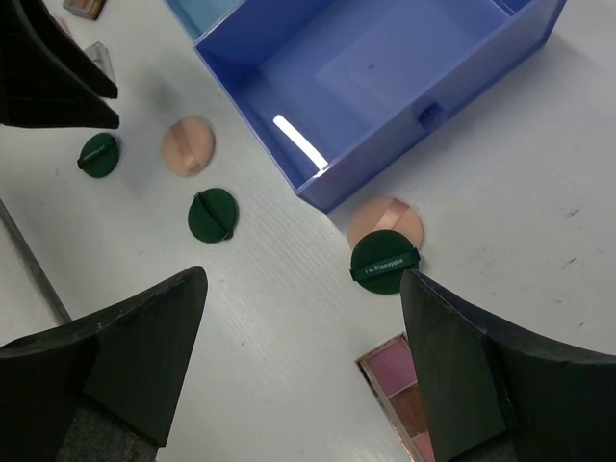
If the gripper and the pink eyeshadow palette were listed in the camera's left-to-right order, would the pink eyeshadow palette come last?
yes
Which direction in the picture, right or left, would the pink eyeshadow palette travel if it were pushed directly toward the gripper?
left
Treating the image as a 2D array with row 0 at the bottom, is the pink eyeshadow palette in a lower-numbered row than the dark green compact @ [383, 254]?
yes
